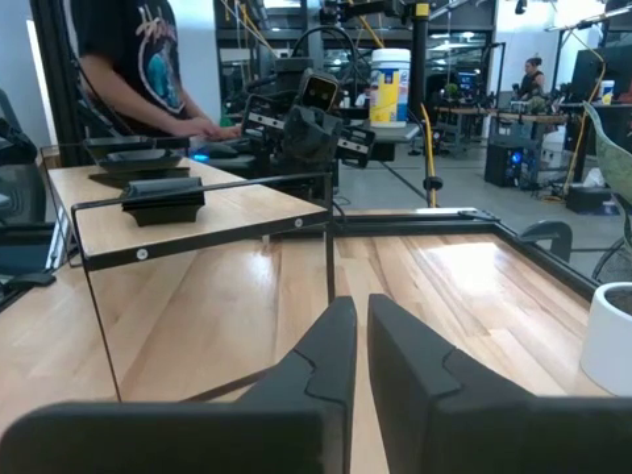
So how far away from us is point (556,86) in this picture? A rough figure will do. Write numbers in words.
Four hundred twenty-seven centimetres.
Please tell me the depth of point (498,252) as seen from the camera. A rough figure will do. Write numbers in words.
Sixty-nine centimetres.
what's the real distance point (13,302) to point (494,44)
A rough figure will do. Write numbers in words.
Five hundred five centimetres.
Camera-to-point (461,175) range? A rough figure will do. Write numbers in words.
Five hundred twenty-three centimetres.
what is distance of point (494,44) to the camera
A rough figure will do. Write numbers in words.
Four hundred fifty centimetres.
closer one? point (13,302) / point (358,420)
Point (358,420).
